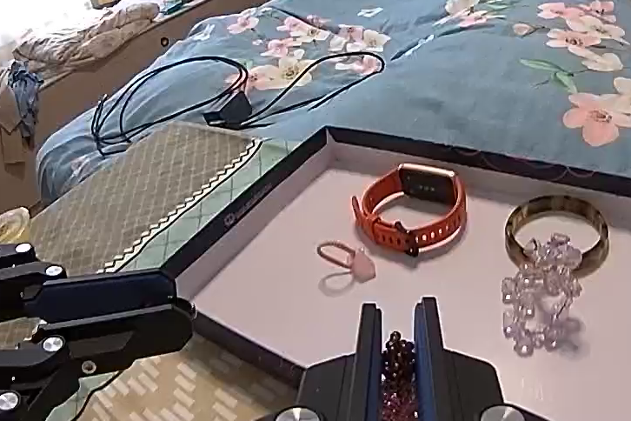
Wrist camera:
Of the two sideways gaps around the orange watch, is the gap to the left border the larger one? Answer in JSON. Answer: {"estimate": "yes"}
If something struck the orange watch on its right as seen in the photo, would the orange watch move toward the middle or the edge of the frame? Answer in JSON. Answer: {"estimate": "the middle"}
